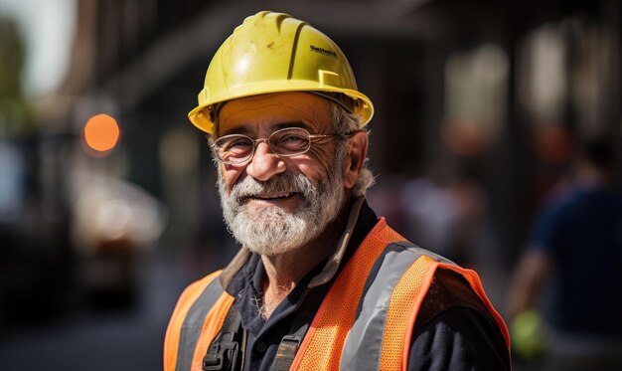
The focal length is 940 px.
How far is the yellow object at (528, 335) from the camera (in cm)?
537.5
